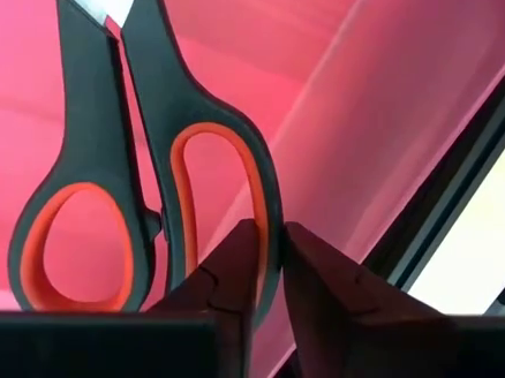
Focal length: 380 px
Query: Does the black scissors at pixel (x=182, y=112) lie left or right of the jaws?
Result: left
